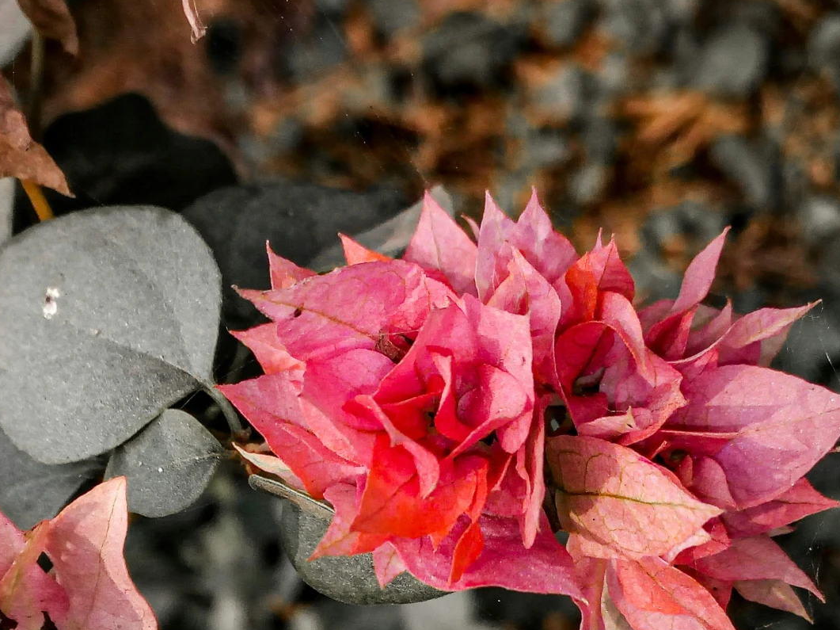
**Question:** What is the distance between the round leaf at pixel (x=92, y=327) and the pink flower cluster at pixel (x=552, y=437), measured point to point?
(A) 79mm
(B) 142mm
(C) 254mm
(D) 457mm
**Answer:** A

**Question:** Can you estimate how long the pink flower cluster at pixel (x=552, y=437) is?
(A) 30mm
(B) 43mm
(C) 89mm
(D) 62mm
**Answer:** C

